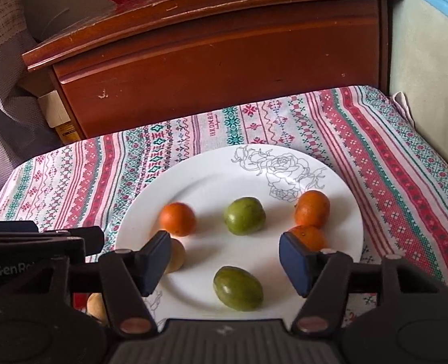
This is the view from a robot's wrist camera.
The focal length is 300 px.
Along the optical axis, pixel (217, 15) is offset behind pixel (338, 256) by 21.2 centimeters.
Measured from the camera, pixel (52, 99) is 50.7 centimeters away.
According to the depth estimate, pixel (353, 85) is 36.1 centimeters from the camera.
